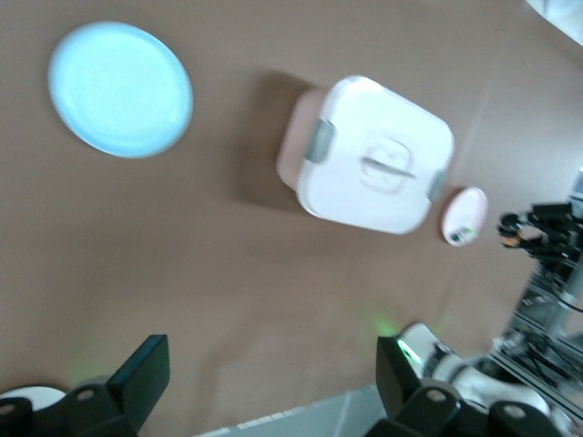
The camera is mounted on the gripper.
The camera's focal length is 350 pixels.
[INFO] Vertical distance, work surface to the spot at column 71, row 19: 0.0 inches
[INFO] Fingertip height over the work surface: 20.0 inches
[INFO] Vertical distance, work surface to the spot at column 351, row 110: 6.1 inches
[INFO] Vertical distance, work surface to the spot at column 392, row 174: 6.0 inches
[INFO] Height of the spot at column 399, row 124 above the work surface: 6.1 inches
